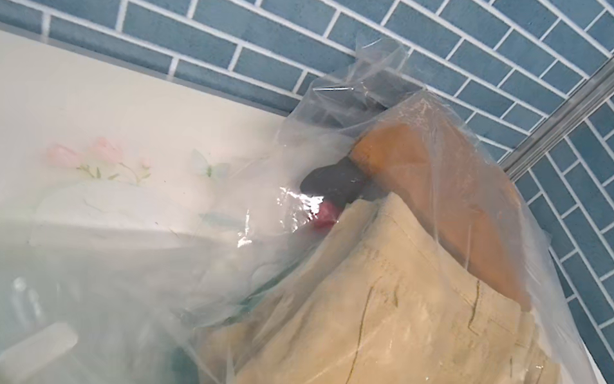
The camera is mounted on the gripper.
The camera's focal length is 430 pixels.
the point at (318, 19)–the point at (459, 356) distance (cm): 39.2
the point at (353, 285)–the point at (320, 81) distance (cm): 35.1
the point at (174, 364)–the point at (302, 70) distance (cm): 38.9
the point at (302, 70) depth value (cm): 58.5
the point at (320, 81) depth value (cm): 60.6
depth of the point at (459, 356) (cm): 32.7
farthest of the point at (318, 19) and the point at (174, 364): point at (318, 19)
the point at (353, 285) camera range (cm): 31.8
